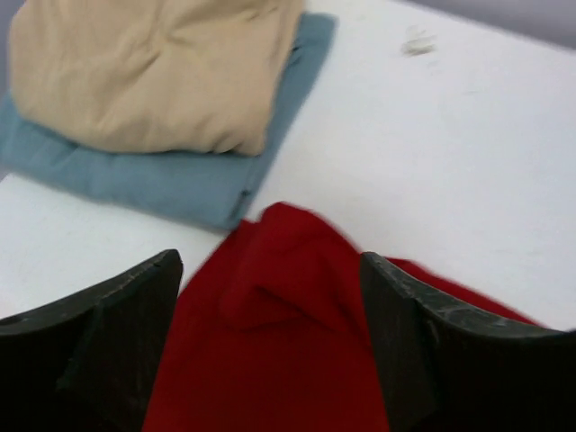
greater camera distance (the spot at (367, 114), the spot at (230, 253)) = The spot at (367, 114).
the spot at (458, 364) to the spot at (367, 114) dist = 275 millimetres.
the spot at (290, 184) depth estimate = 291 millimetres.
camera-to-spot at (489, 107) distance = 298 millimetres.
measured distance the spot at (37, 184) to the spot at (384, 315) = 336 millimetres.
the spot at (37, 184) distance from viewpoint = 320 millimetres.
